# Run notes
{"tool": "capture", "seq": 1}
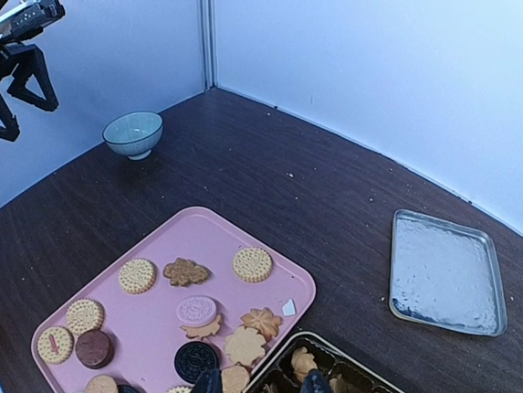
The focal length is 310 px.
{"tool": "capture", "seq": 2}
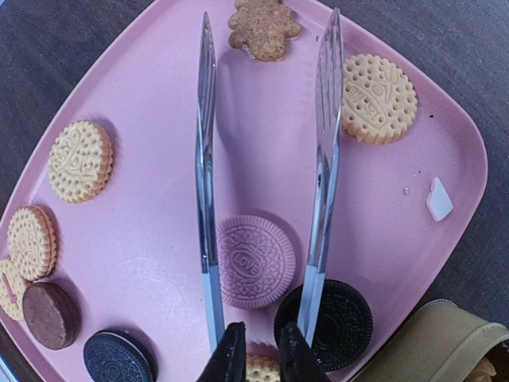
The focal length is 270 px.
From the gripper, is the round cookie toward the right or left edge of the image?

right

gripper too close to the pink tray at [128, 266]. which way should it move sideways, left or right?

right

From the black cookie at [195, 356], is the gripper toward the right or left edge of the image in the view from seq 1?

right

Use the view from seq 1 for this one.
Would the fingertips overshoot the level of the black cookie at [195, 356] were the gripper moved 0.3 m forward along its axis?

yep

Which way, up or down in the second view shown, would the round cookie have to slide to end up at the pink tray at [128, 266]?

down

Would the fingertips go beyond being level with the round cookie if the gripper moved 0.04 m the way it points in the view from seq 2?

nope

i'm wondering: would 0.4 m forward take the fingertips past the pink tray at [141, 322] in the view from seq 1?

yep

